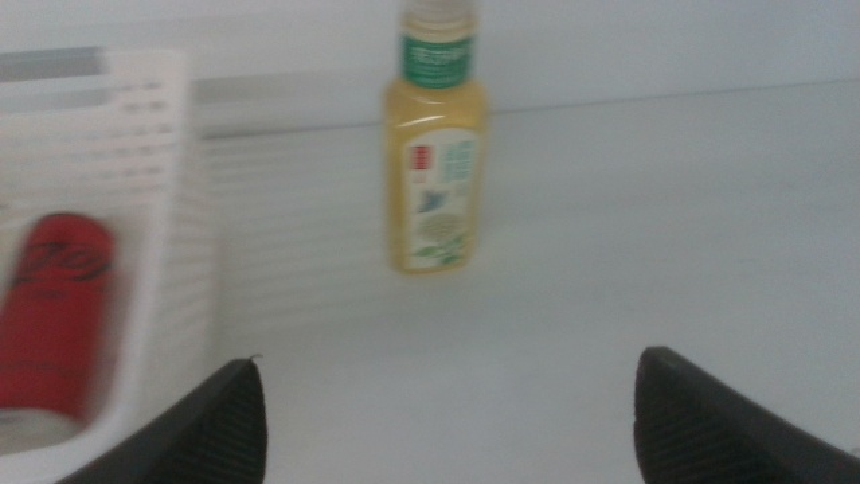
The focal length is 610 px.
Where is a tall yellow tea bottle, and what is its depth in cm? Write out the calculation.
Position in the image: (433, 160)
Opposite edges: (384, 137), (485, 137)
Size in pixels = 485 − 384 = 101 px
Real size ≈ 6.0 cm
Depth = focal length × real size ÷ size in pixels = 610 × 6.0 ÷ 101 = 36.2 cm
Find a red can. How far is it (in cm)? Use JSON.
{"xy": [55, 316], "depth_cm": 31.8}
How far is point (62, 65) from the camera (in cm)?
36.3
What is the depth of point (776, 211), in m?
0.487
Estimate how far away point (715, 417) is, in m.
0.090
